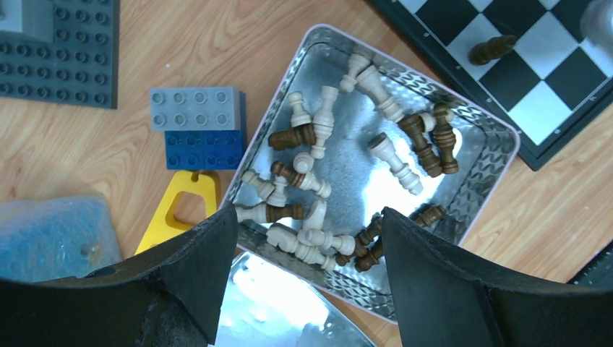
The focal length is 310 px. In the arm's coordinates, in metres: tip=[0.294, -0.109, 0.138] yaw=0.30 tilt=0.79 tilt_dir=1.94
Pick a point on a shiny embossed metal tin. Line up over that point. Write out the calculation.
Shiny embossed metal tin: at (366, 189)
Spot straight below the gripper: (318, 184)
Gap right in the picture: about 0.042 m
Gap up in the picture: about -0.006 m
Picture right, in the arm's axes = (cos(yaw), sin(yaw)) = (cos(0.30), sin(0.30)) = (0.955, 0.296)
Picture up, in the arm's axes = (-sin(yaw), cos(yaw)) = (-0.296, 0.955)
Move = gap right * picture right + gap up * picture up = 0.042 * (0.955, 0.296) + (-0.006) * (-0.296, 0.955) = (0.042, 0.007) m
Goal = tip + move = (0.294, -0.109) + (0.042, 0.007) = (0.336, -0.102) m
Distance to move = sqrt(0.042^2 + 0.007^2) = 0.043 m
Lined up before the move (within 0.02 m)? 0.043 >= 0.02, so no
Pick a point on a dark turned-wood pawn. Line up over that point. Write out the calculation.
Dark turned-wood pawn: at (288, 139)
Spot straight below the gripper: (318, 184)
Gap right in the picture: about -0.024 m
Gap up in the picture: about 0.037 m
Picture right, in the arm's axes = (cos(yaw), sin(yaw)) = (cos(0.30), sin(0.30)) = (0.955, 0.296)
Picture up, in the arm's axes = (-sin(yaw), cos(yaw)) = (-0.296, 0.955)
Move = gap right * picture right + gap up * picture up = -0.024 * (0.955, 0.296) + 0.037 * (-0.296, 0.955) = (-0.034, 0.028) m
Goal = tip + move = (0.294, -0.109) + (-0.034, 0.028) = (0.260, -0.081) m
Distance to move = sqrt((-0.034)^2 + 0.028^2) = 0.044 m
Lined up before the move (within 0.02 m)? 0.044 >= 0.02, so no
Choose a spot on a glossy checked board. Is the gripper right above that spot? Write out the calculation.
Glossy checked board: at (543, 87)
Spot straight below the gripper: (318, 184)
Gap right in the picture: about 0.175 m
Gap up in the picture: about 0.081 m
Picture right, in the arm's axes = (cos(yaw), sin(yaw)) = (cos(0.30), sin(0.30)) = (0.955, 0.296)
Picture up, in the arm's axes = (-sin(yaw), cos(yaw)) = (-0.296, 0.955)
Move = gap right * picture right + gap up * picture up = 0.175 * (0.955, 0.296) + 0.081 * (-0.296, 0.955) = (0.143, 0.129) m
Goal = tip + move = (0.294, -0.109) + (0.143, 0.129) = (0.437, 0.020) m
Distance to move = sqrt(0.143^2 + 0.129^2) = 0.193 m
Lined up (within 0.02 m)? 0.193 >= 0.02, so no
